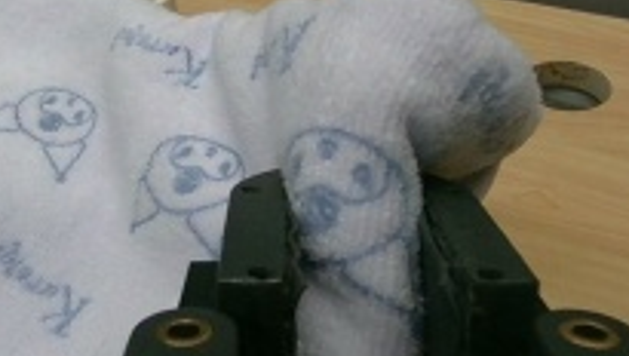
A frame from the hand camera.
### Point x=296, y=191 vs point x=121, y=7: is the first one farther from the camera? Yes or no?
No.

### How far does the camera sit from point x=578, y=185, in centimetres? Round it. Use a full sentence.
Point x=578, y=185 sits 33 cm from the camera.

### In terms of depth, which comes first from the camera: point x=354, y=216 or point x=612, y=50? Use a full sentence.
Out of point x=354, y=216 and point x=612, y=50, closest to the camera is point x=354, y=216.

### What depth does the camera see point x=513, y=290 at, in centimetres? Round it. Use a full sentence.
The range from the camera to point x=513, y=290 is 8 cm.

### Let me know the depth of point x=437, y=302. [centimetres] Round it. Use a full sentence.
Point x=437, y=302 sits 9 cm from the camera.

